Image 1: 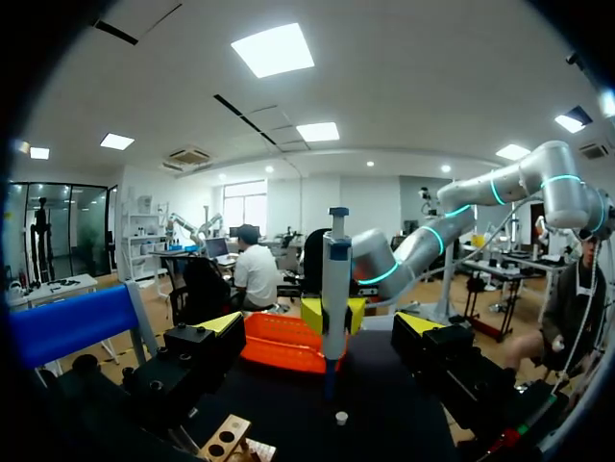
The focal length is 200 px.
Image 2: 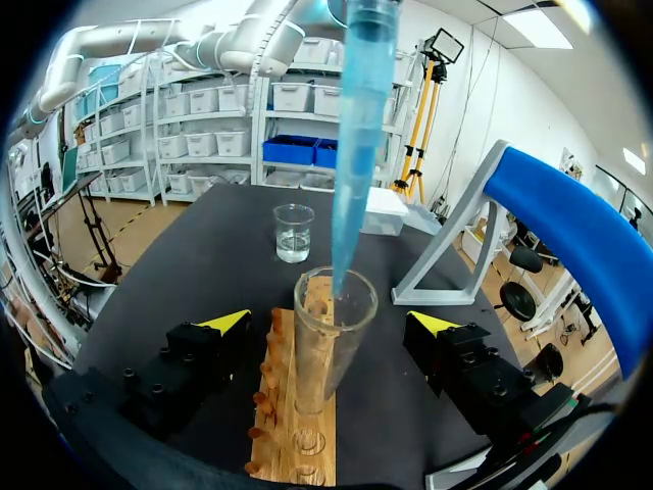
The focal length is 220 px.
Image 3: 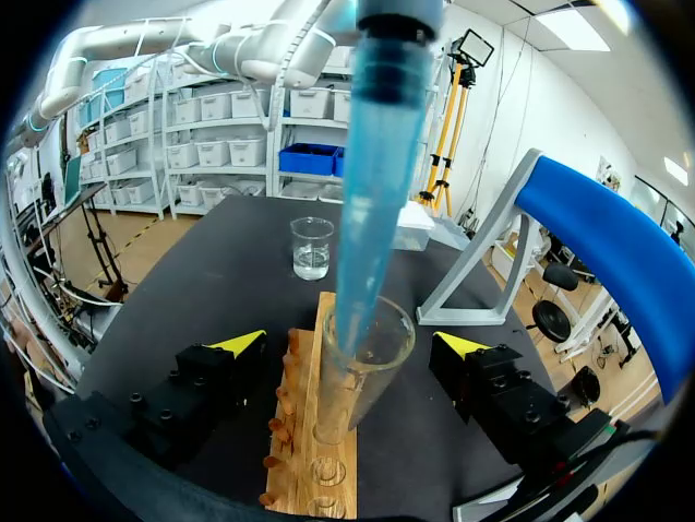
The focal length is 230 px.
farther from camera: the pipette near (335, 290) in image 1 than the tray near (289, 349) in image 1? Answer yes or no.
No
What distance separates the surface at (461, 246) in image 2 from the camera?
I'd say 6.6ft.
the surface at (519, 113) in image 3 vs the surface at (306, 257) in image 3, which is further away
The surface at (519, 113) in image 3 is the more distant one.
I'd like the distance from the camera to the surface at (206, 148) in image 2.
I'd estimate 5.2ft.
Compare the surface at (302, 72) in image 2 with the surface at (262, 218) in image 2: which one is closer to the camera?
Going with the surface at (262, 218) in image 2.
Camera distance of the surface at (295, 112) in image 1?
Approximately 7.5ft.
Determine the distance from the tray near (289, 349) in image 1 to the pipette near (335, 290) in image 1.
1.1ft or so.
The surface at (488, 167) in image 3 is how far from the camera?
Around 6.7ft.
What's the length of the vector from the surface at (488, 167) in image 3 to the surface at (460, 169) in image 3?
I'd say 1.2ft.
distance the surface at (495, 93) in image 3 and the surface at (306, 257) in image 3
8.6ft
